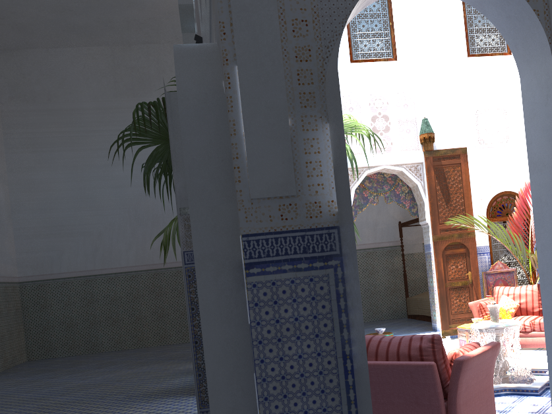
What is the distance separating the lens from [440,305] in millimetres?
7516

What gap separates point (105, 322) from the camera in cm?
975

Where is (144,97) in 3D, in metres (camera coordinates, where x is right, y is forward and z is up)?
(-2.25, 10.33, 1.86)

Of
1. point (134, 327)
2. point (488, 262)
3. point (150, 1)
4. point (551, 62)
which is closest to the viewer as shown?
point (551, 62)

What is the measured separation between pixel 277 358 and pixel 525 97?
45.4 inches

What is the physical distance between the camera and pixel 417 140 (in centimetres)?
785

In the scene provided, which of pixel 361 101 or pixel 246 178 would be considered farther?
pixel 361 101

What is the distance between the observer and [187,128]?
1858mm

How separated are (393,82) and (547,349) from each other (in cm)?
649

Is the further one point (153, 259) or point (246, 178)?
point (153, 259)

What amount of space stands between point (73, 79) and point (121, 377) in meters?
5.75

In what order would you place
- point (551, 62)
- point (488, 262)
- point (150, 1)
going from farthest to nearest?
point (150, 1) > point (488, 262) > point (551, 62)

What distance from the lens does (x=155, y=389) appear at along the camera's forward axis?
5498 mm

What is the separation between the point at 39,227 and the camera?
9843 mm

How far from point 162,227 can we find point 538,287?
615 cm

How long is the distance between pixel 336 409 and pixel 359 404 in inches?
3.0

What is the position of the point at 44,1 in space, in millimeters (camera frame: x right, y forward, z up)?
(-3266, 8728, 2867)

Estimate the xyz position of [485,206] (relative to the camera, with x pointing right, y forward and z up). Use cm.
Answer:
(285, 784, 1)

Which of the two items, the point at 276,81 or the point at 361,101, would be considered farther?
the point at 361,101

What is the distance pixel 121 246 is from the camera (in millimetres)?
9943

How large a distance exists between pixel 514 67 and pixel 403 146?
1.96m

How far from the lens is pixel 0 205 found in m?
9.39

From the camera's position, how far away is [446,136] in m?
7.91
